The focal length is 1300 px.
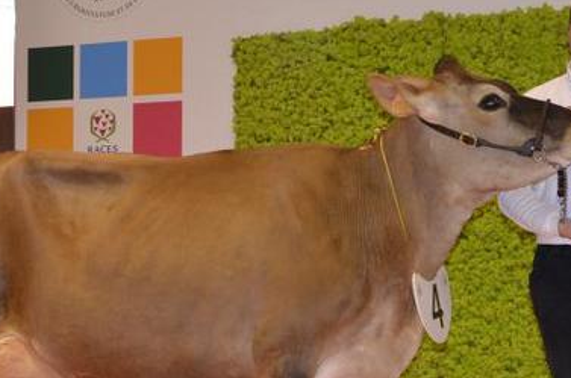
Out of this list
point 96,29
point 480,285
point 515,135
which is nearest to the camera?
point 515,135

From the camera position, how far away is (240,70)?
7.38 meters

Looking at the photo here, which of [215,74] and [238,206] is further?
[215,74]

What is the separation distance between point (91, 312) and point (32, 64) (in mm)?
3746

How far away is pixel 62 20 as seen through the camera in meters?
8.13

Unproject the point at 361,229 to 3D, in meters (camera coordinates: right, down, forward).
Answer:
(0.27, 0.14, 4.60)

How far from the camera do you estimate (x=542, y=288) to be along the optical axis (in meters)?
4.37

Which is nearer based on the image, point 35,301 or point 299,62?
point 35,301

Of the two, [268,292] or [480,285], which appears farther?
[480,285]

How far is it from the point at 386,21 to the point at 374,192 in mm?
2510

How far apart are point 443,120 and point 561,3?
2.41m

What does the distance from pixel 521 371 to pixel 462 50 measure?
1.67 m

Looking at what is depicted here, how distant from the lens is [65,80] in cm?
805

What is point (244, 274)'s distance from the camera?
454 centimetres

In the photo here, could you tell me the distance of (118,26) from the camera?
7.91 metres

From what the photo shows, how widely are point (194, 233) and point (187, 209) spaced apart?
0.11 m

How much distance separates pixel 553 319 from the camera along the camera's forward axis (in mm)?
4333

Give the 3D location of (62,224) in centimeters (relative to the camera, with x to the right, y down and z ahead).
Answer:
(-82, 13, 489)

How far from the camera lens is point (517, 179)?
14.4 ft

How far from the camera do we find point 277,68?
7266 millimetres

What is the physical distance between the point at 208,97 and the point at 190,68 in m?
0.22

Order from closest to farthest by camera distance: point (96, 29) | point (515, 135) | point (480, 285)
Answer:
1. point (515, 135)
2. point (480, 285)
3. point (96, 29)

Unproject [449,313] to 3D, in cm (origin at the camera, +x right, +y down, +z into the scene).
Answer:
(59, 45, 464)
